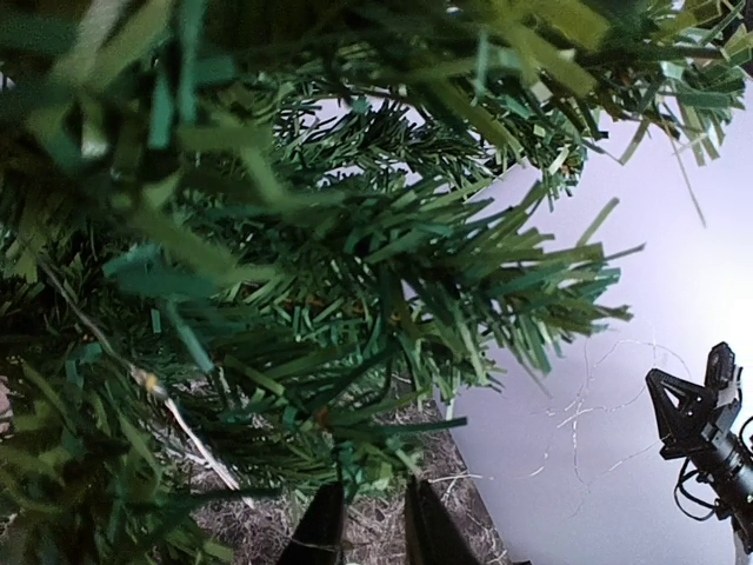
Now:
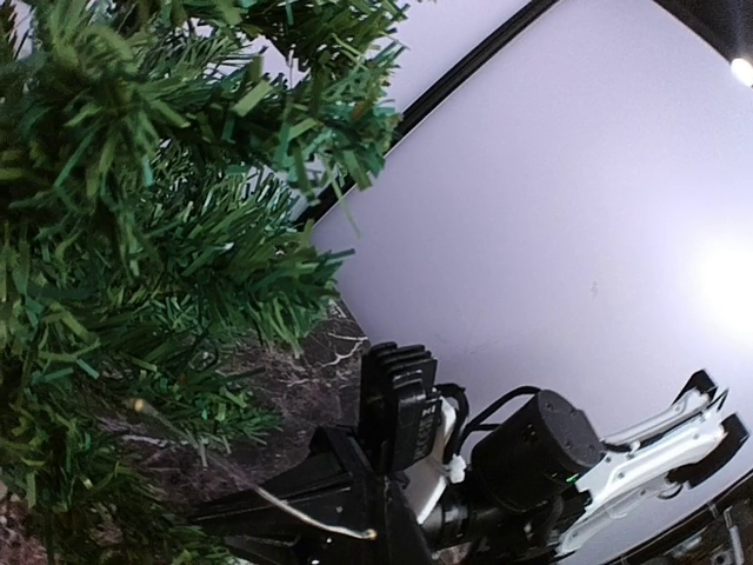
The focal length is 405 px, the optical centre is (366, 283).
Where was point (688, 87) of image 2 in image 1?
out of view
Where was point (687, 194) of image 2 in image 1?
out of view
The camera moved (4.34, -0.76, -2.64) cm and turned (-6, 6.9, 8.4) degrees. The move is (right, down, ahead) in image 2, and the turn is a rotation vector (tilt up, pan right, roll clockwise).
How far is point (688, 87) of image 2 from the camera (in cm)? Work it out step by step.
In image 1: out of view, so can't triangulate
Estimated depth ≈ 54.0 cm
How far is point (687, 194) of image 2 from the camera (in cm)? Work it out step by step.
In image 1: out of view, so can't triangulate
Estimated depth ≈ 55.7 cm
